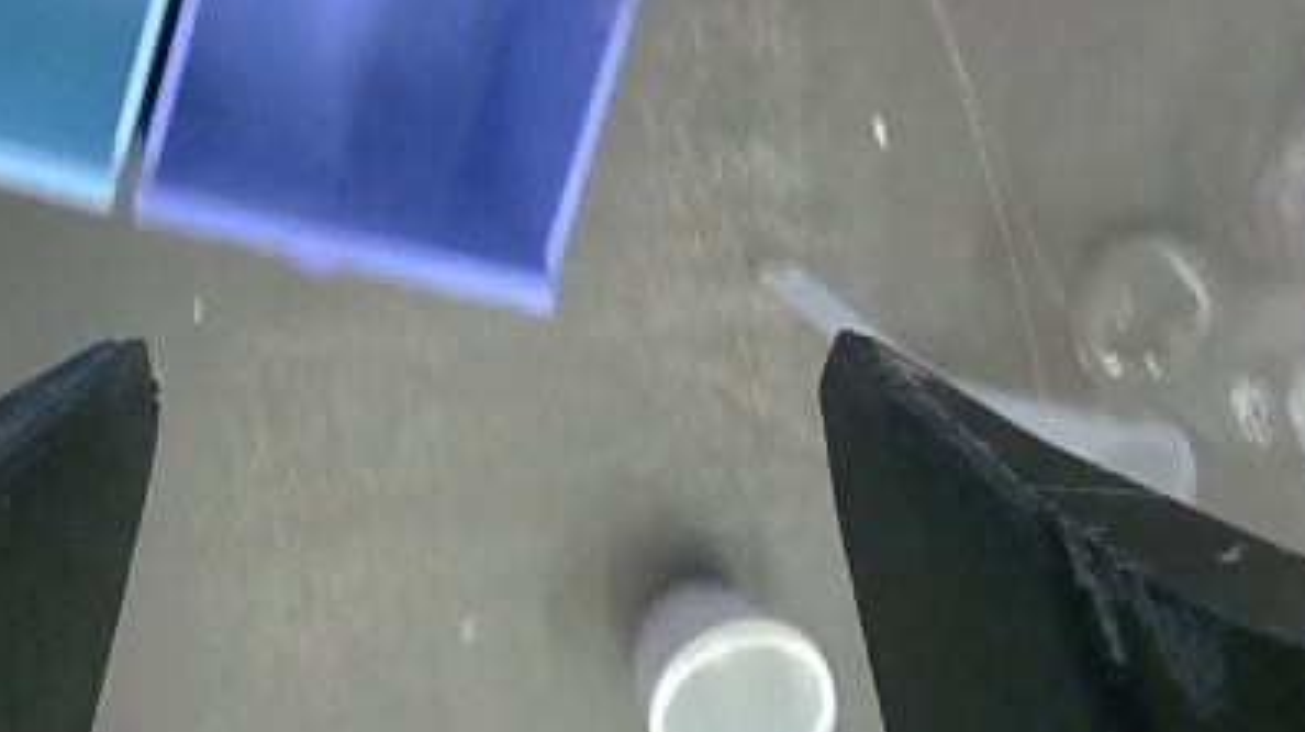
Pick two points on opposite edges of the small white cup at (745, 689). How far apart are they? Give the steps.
Real size ≈ 4.4 cm
Edges: (647, 708), (828, 674)
Size in pixels = √((828 − 647)² + (708 − 674)²) = 184 px
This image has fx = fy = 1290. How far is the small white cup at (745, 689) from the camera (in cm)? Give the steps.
Depth = focal length × real size ÷ size in pixels = 1290 × 4.4 ÷ 184 = 30.8 cm
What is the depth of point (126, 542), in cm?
13.8
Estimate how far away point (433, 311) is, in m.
0.30
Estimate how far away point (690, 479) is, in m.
0.32
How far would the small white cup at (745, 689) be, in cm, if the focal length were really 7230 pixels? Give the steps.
Depth = focal length × real size ÷ size in pixels = 7230 × 4.4 ÷ 184 = 172.9 cm
